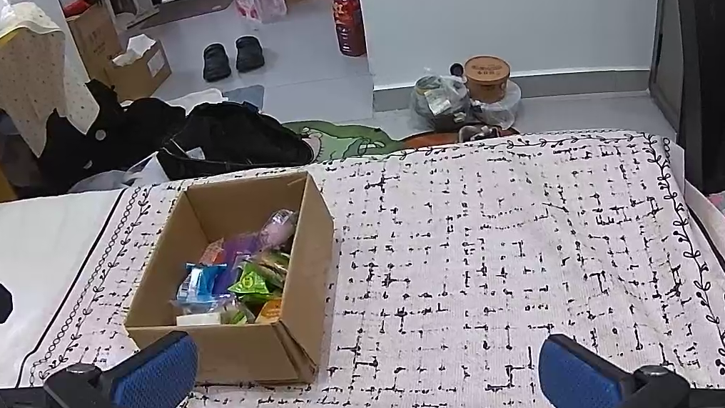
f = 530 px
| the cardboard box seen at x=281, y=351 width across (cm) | 18.3 |
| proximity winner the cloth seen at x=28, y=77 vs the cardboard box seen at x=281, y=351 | cardboard box |
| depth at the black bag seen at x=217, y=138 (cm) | 133.9 |
